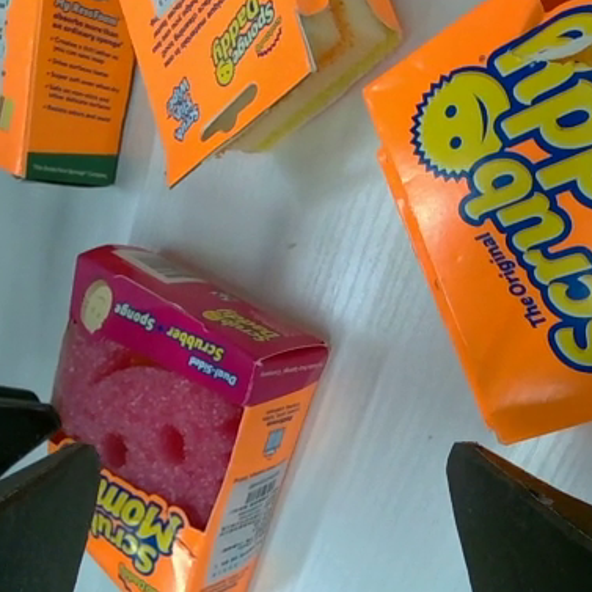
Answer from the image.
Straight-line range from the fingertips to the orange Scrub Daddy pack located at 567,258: 3 inches.
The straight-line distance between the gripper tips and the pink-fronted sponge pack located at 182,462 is 3 inches.
